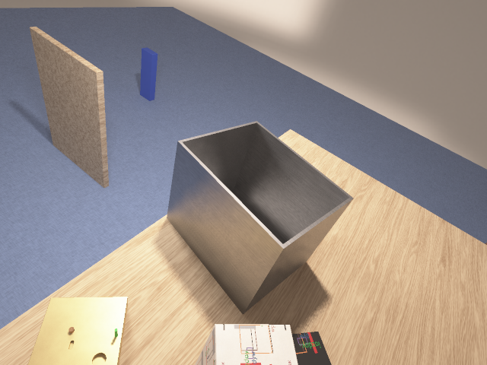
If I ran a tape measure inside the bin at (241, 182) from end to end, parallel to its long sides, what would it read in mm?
281mm.

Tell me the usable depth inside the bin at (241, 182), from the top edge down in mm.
232mm.

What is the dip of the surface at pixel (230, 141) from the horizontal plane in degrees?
90 degrees.

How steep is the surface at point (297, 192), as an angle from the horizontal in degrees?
90 degrees.

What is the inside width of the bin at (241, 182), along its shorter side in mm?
215mm.

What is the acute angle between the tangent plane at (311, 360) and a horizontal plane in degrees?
12 degrees.

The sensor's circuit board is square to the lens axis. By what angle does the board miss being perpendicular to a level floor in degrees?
40 degrees.

